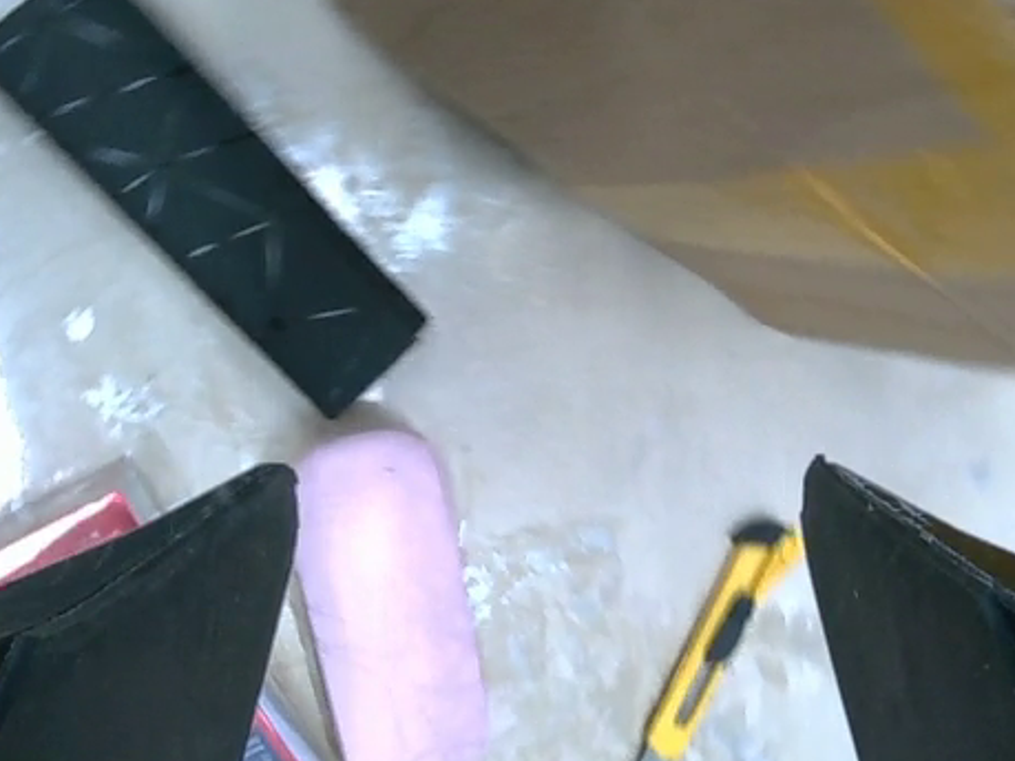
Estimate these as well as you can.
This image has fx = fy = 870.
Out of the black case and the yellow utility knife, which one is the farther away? The yellow utility knife.
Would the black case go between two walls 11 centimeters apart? Yes.
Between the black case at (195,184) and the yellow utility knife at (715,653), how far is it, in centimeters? 31.1 centimeters.
